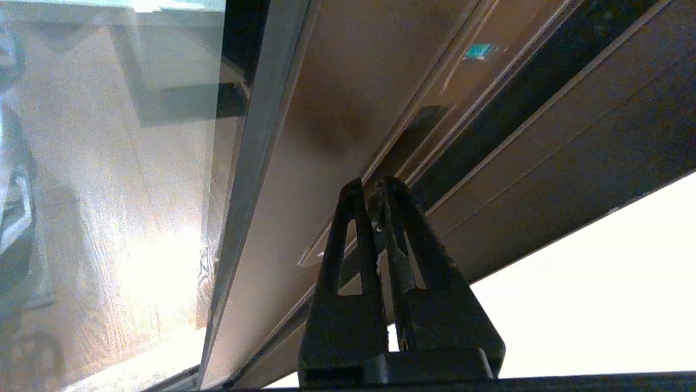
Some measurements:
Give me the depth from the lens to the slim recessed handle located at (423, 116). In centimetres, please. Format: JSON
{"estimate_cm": 12.7}
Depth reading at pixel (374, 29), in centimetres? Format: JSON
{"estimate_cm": 9.5}
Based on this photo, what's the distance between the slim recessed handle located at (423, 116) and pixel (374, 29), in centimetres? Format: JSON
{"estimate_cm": 4.2}
